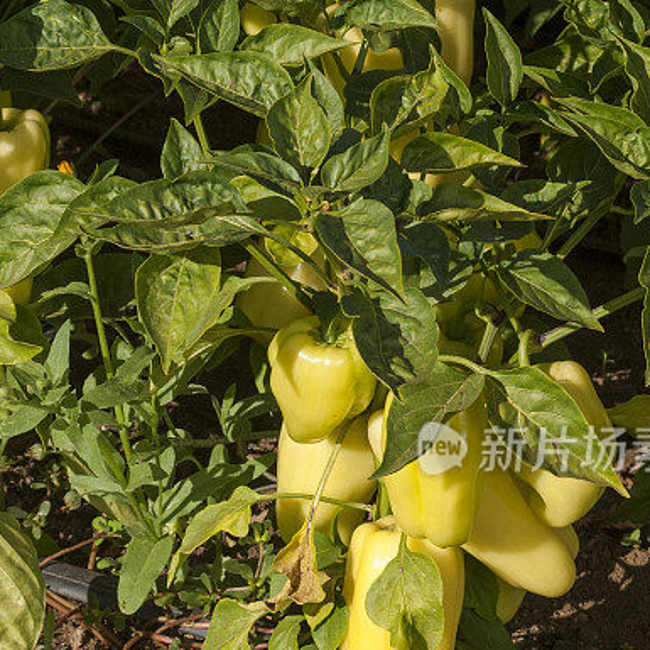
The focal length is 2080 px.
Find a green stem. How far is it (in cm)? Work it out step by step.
Pixel: (107, 355)
Endpoints: (86, 252), (129, 471)
Span in the image = sqrt((129 - 86)**2 + (471 - 252)**2) = 223 px
Physical span ~ 9.7 cm
Distance = focal length * physical span / span in the image = 2080 * 9.7 / 223 = 90.5 cm
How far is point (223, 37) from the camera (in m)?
0.781
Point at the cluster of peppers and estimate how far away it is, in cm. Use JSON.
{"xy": [412, 524], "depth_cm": 82.2}
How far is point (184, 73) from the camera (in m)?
0.756
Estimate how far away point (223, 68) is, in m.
0.760
